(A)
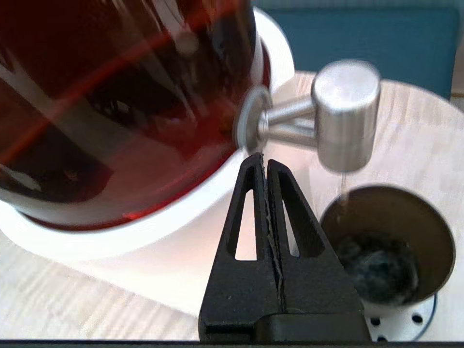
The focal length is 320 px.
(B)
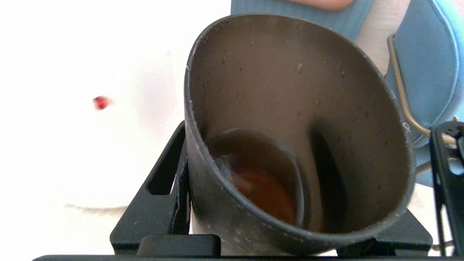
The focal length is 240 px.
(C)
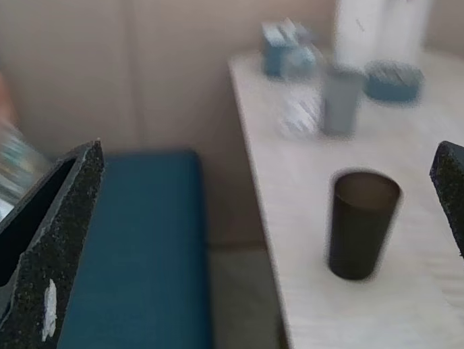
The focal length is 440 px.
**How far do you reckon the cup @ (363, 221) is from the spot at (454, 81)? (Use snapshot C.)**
761 millimetres

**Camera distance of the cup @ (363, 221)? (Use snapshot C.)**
457 millimetres

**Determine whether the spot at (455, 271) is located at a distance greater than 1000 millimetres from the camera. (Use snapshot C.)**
No

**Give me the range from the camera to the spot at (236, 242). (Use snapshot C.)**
1588 millimetres

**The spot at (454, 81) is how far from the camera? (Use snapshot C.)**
1050 millimetres

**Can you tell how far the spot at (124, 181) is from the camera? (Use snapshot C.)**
1164 millimetres

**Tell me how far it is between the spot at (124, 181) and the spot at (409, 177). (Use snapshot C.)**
730 millimetres

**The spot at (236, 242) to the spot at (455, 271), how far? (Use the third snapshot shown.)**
1094 millimetres

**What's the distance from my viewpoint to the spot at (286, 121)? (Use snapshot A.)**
146 millimetres

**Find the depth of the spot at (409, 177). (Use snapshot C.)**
703 millimetres

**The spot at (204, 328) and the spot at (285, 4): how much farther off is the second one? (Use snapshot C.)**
385 millimetres

